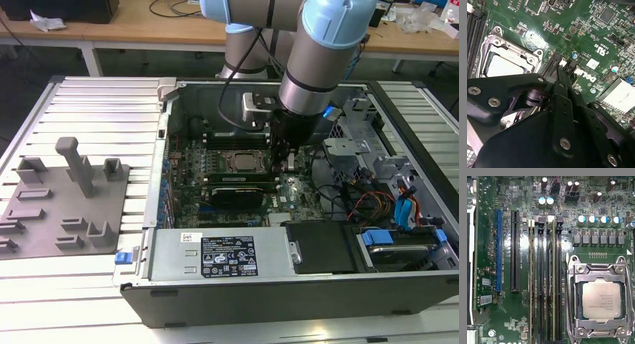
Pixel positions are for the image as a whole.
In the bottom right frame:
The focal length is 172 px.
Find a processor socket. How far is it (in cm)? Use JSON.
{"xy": [598, 302], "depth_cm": 19.0}
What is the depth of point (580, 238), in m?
0.20
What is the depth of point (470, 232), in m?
0.12
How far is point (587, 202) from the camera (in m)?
0.20
